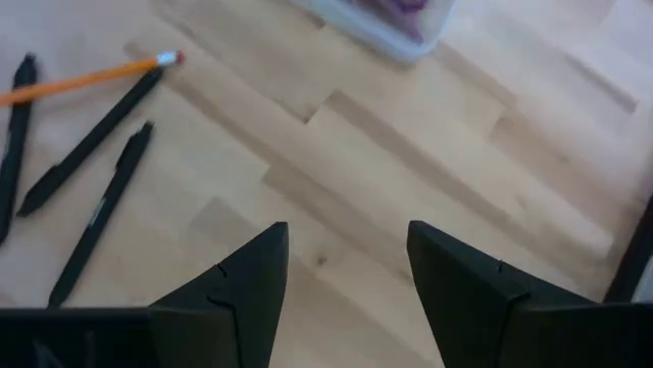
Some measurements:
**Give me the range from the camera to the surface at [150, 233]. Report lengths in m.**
0.244 metres

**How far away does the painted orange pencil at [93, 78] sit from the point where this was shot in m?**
0.251 metres

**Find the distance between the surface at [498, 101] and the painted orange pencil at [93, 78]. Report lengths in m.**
0.338 metres

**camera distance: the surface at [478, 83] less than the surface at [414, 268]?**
Nope

